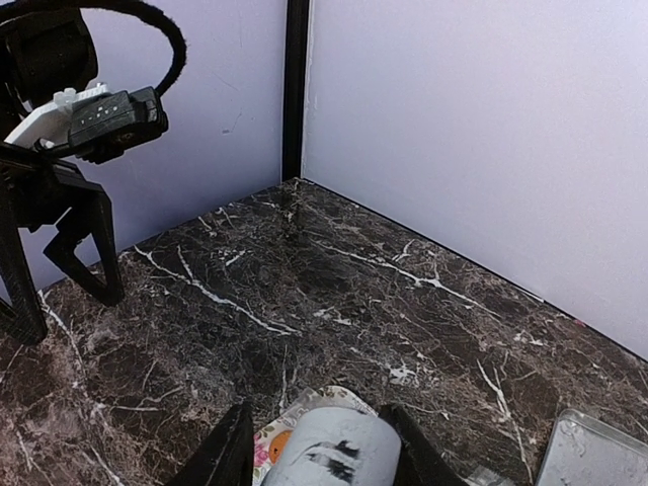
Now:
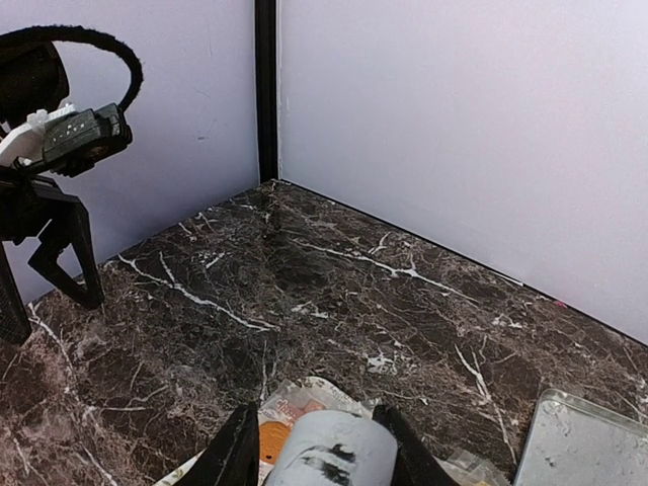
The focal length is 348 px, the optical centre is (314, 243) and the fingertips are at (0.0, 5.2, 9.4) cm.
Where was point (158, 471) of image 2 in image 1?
[169, 476]
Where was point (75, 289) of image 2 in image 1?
[93, 282]
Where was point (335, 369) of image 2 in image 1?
[357, 378]
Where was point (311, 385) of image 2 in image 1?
[333, 394]
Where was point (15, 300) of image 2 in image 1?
[31, 298]
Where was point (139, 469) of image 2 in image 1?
[149, 473]
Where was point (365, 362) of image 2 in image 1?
[387, 373]
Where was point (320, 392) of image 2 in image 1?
[342, 402]
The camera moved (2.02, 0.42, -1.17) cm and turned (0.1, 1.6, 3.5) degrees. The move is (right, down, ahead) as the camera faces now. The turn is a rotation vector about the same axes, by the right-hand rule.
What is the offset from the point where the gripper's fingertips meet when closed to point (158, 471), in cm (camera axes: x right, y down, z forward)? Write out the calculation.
Same point in image 1: (169, 476)
Lens distortion: too large to triangulate
Estimated depth ~ 23.4 cm
Right of the camera ~ -13.5 cm
Down from the camera ~ 19.6 cm
Offset = (right, down, depth) - fingertips = (-13.5, 19.6, 23.4) - (0.0, 5.2, 9.4) = (-13.5, 14.4, 14.0) cm
Would the fingertips close on that exact spot? no
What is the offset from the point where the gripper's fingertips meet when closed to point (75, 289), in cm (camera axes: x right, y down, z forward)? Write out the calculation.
Same point in image 1: (93, 282)
Lens distortion: too large to triangulate
Estimated depth ~ 21.8 cm
Right of the camera ~ -18.1 cm
Down from the camera ~ 3.4 cm
Offset = (right, down, depth) - fingertips = (-18.1, 3.4, 21.8) - (0.0, 5.2, 9.4) = (-18.1, -1.8, 12.4) cm
Would the fingertips close on that exact spot? no
